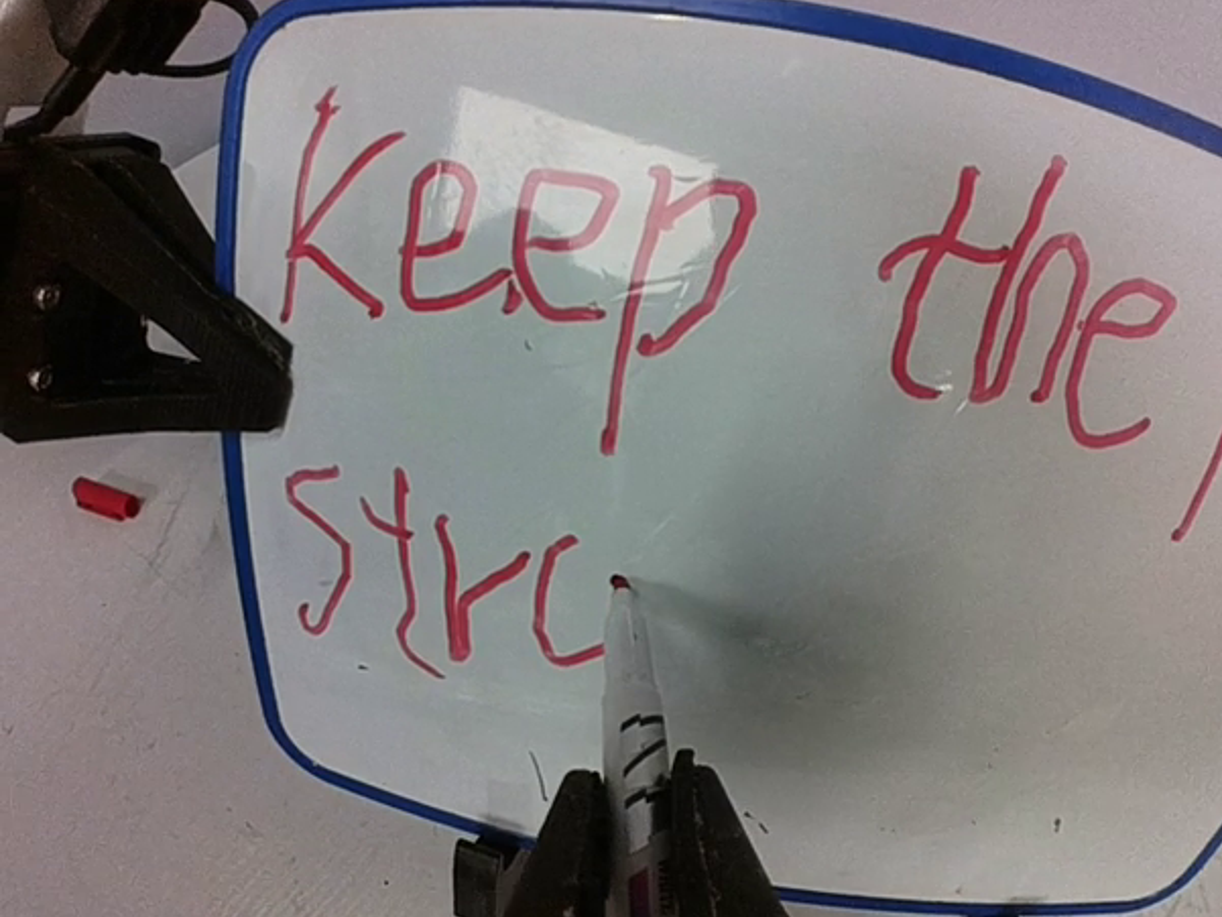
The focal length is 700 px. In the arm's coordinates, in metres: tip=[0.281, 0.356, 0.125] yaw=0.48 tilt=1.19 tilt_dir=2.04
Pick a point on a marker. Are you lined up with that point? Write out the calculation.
Marker: pixel (633, 708)
Going straight down, the gripper lands at: (649, 803)
Offset right in the picture ~ -0.002 m
Offset up in the picture ~ 0.017 m
Picture right, in the arm's axes = (cos(yaw), sin(yaw)) = (cos(0.48), sin(0.48)) = (0.887, 0.462)
Picture up, in the arm's axes = (-sin(yaw), cos(yaw)) = (-0.462, 0.887)
Move = offset right * picture right + offset up * picture up = -0.002 * (0.887, 0.462) + 0.017 * (-0.462, 0.887) = (-0.010, 0.014) m
New position = tip + move = (0.281, 0.356) + (-0.010, 0.014) = (0.271, 0.370) m
Distance to move = sqrt((-0.010)**2 + 0.014**2) = 0.017 m
Lined up (within 0.02 m)? 0.017 < 0.02, so yes
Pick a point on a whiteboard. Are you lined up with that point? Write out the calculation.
Whiteboard: pixel (875, 629)
Going straight down, the gripper lands at: (649, 803)
Offset right in the picture ~ 0.047 m
Offset up in the picture ~ 0.039 m
Picture right, in the arm's axes = (cos(yaw), sin(yaw)) = (cos(0.48), sin(0.48)) = (0.887, 0.462)
Picture up, in the arm's axes = (-sin(yaw), cos(yaw)) = (-0.462, 0.887)
Move = offset right * picture right + offset up * picture up = 0.047 * (0.887, 0.462) + 0.039 * (-0.462, 0.887) = (0.024, 0.056) m
New position = tip + move = (0.281, 0.356) + (0.024, 0.056) = (0.305, 0.412) m
Distance to move = sqrt(0.024**2 + 0.056**2) = 0.061 m
Lined up (within 0.02 m)? 0.061 >= 0.02, so no
